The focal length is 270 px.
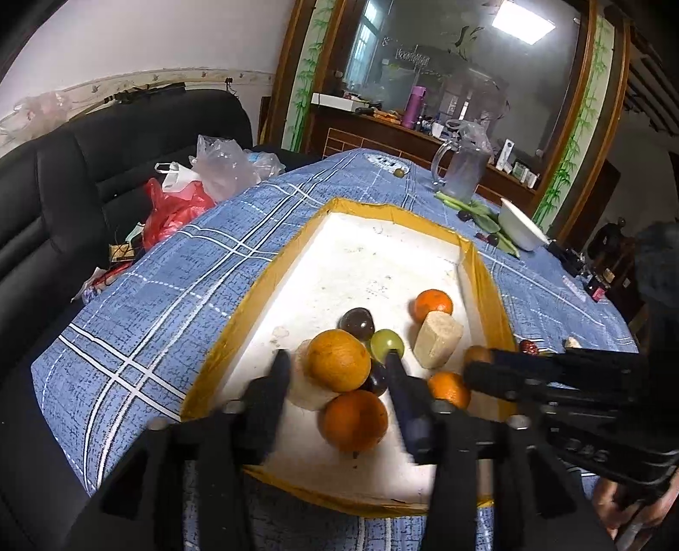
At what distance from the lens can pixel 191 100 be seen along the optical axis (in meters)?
0.78

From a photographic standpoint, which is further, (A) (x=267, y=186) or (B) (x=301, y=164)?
(B) (x=301, y=164)

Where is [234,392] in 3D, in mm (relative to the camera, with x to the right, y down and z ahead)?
(-62, 69, 137)

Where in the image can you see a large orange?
(334, 356)

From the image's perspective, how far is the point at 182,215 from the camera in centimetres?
55.1

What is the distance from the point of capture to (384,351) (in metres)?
0.17

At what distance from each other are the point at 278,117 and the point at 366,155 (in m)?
1.03

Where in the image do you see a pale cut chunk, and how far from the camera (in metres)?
[438,338], 0.178 metres

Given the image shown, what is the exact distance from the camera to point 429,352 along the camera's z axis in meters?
0.18

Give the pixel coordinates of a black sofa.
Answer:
(81, 178)

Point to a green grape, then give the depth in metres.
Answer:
(386, 341), 0.177 metres

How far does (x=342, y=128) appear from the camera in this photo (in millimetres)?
1175

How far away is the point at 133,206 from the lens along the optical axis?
60.8 centimetres

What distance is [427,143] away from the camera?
42.05 inches

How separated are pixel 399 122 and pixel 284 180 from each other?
0.99 meters

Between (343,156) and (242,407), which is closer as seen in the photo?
(242,407)

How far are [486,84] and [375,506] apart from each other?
152.6cm

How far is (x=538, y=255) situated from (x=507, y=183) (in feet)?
2.42

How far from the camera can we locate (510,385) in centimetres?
11.1

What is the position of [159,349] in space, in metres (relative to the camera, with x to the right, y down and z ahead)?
(-0.112, 0.044, 0.131)

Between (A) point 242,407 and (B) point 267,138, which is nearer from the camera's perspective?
(A) point 242,407
